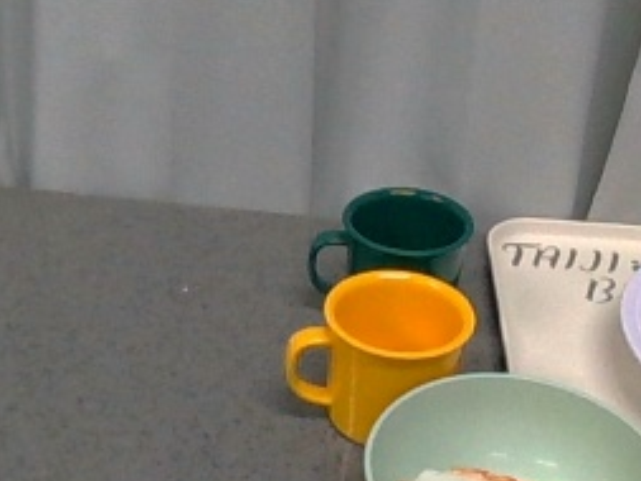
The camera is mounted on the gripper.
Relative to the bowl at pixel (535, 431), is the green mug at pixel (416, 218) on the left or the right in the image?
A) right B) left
B)

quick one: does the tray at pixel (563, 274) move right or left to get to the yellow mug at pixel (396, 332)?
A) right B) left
B)

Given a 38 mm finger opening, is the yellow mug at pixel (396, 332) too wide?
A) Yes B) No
A)

